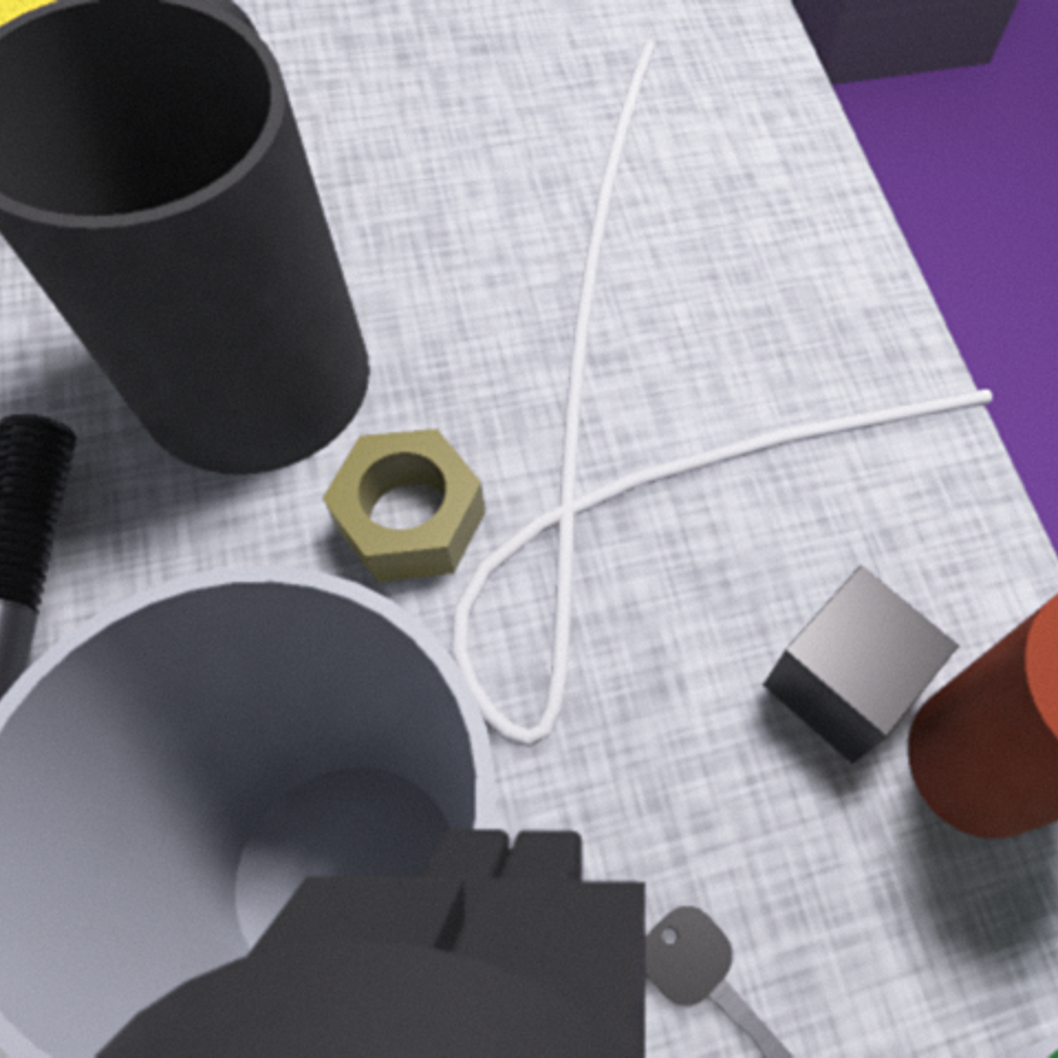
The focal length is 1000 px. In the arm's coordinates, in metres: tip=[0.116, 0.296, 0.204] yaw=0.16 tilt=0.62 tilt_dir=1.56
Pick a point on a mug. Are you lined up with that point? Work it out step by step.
Mug: pixel (192, 276)
Spot straight below the gripper: (535, 924)
Error right in the image ~ -0.085 m
Error up in the image ~ 0.129 m
Image right, in the arm's axes = (cos(yaw), sin(yaw)) = (cos(0.16), sin(0.16)) = (0.987, 0.159)
Image up, in the arm's axes = (-sin(yaw), cos(yaw)) = (-0.159, 0.987)
Move = error right * image right + error up * image up = -0.085 * (0.987, 0.159) + 0.129 * (-0.159, 0.987) = (-0.104, 0.114) m
Goal = tip + move = (0.116, 0.296) + (-0.104, 0.114) = (0.012, 0.410) m
Distance to move = sqrt((-0.104)**2 + 0.114**2) = 0.154 m
Lined up (within 0.02 m)? 0.154 >= 0.02, so no
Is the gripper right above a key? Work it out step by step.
Key: pixel (704, 973)
Spot straight below the gripper: (535, 924)
Error right in the image ~ 0.044 m
Error up in the image ~ -0.011 m
Image right, in the arm's axes = (cos(yaw), sin(yaw)) = (cos(0.16), sin(0.16)) = (0.987, 0.159)
Image up, in the arm's axes = (-sin(yaw), cos(yaw)) = (-0.159, 0.987)
Move = error right * image right + error up * image up = 0.044 * (0.987, 0.159) + (-0.011) * (-0.159, 0.987) = (0.045, -0.004) m
Goal = tip + move = (0.116, 0.296) + (0.045, -0.004) = (0.161, 0.292) m
Distance to move = sqrt(0.045**2 + (-0.004)**2) = 0.045 m
Lined up (within 0.02 m)? 0.045 >= 0.02, so no
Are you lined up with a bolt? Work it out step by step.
Bolt: pixel (16, 547)
Spot straight below the gripper: (535, 924)
Error right in the image ~ -0.144 m
Error up in the image ~ 0.089 m
Image right, in the arm's axes = (cos(yaw), sin(yaw)) = (cos(0.16), sin(0.16)) = (0.987, 0.159)
Image up, in the arm's axes = (-sin(yaw), cos(yaw)) = (-0.159, 0.987)
Move = error right * image right + error up * image up = -0.144 * (0.987, 0.159) + 0.089 * (-0.159, 0.987) = (-0.156, 0.065) m
Goal = tip + move = (0.116, 0.296) + (-0.156, 0.065) = (-0.040, 0.361) m
Distance to move = sqrt((-0.156)**2 + 0.065**2) = 0.169 m
Lined up (within 0.02 m)? 0.169 >= 0.02, so no
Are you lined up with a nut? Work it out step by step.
Nut: pixel (389, 472)
Spot straight below the gripper: (535, 924)
Error right in the image ~ -0.053 m
Error up in the image ~ 0.123 m
Image right, in the arm's axes = (cos(yaw), sin(yaw)) = (cos(0.16), sin(0.16)) = (0.987, 0.159)
Image up, in the arm's axes = (-sin(yaw), cos(yaw)) = (-0.159, 0.987)
Move = error right * image right + error up * image up = -0.053 * (0.987, 0.159) + 0.123 * (-0.159, 0.987) = (-0.072, 0.113) m
Goal = tip + move = (0.116, 0.296) + (-0.072, 0.113) = (0.044, 0.409) m
Distance to move = sqrt((-0.072)**2 + 0.113**2) = 0.134 m
Lined up (within 0.02 m)? 0.134 >= 0.02, so no
